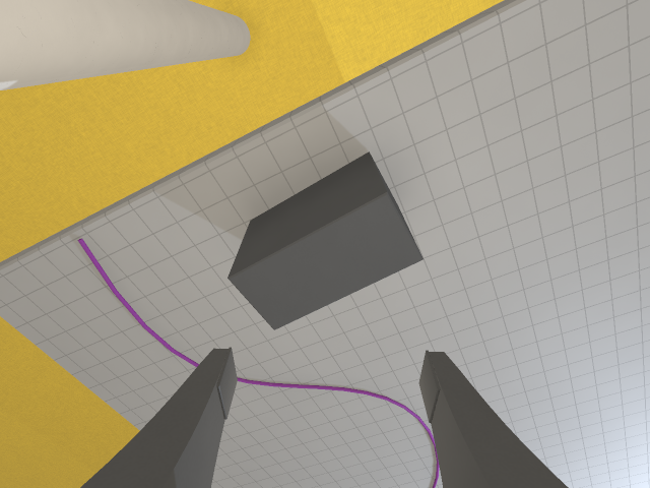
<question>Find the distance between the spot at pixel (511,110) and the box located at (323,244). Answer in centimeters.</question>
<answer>14.0</answer>
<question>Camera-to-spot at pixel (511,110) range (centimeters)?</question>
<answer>20.8</answer>
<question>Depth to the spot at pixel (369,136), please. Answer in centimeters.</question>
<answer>21.4</answer>
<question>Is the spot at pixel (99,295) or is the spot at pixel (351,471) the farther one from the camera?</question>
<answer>spot at pixel (351,471)</answer>
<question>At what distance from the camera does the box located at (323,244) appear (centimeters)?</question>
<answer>17.1</answer>
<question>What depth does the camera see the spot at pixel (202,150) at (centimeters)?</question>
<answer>103.8</answer>
